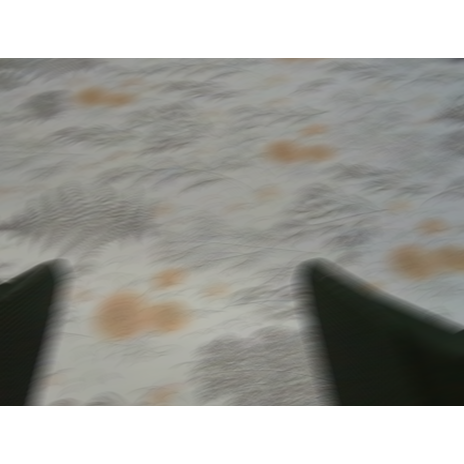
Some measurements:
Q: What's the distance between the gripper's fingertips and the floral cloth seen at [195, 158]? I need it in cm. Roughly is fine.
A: 35cm
